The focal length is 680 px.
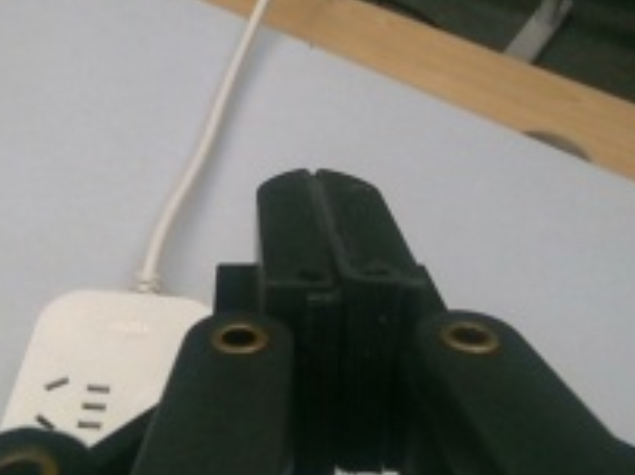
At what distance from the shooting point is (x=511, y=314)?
1.026ft

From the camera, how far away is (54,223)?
0.31 meters

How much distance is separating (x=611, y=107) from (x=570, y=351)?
207 mm

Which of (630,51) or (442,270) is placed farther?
(630,51)

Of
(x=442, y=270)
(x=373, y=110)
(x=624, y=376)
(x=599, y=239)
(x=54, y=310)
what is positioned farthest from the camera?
(x=373, y=110)

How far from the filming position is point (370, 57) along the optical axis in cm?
45.3

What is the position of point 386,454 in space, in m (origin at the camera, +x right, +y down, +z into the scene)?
(0.008, 0.025, 0.082)

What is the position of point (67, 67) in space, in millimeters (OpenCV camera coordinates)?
(-150, -102, 386)

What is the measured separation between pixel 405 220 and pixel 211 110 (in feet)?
0.40

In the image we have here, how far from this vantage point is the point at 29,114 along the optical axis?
1.166 feet

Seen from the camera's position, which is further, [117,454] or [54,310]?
[54,310]

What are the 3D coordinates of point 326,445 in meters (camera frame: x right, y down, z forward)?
(0.001, 0.024, 0.081)

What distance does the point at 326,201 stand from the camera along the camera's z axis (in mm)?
96

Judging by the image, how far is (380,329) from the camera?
7.8 cm

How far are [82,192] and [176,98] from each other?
0.09 meters

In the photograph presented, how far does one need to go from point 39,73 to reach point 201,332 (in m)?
0.36

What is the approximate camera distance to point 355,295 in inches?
3.02

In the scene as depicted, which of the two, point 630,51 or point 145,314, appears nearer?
point 145,314

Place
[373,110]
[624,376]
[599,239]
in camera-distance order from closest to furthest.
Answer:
[624,376], [599,239], [373,110]

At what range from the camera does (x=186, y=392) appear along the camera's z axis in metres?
0.06

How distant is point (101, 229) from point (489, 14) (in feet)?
5.83

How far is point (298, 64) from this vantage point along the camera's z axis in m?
0.41

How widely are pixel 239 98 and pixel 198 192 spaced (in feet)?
0.26
